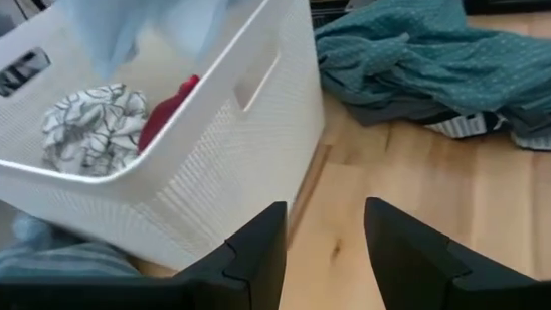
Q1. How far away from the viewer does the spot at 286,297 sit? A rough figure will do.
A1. Somewhere near 13 inches.

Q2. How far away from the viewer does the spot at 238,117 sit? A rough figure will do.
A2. Somewhere near 10 inches.

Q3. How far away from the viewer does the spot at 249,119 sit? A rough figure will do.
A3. Somewhere near 10 inches.

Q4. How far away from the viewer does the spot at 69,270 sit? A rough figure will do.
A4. Somewhere near 13 inches.

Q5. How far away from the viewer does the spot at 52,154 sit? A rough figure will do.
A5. Somewhere near 17 inches.

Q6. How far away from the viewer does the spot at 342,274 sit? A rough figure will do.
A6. Somewhere near 13 inches.

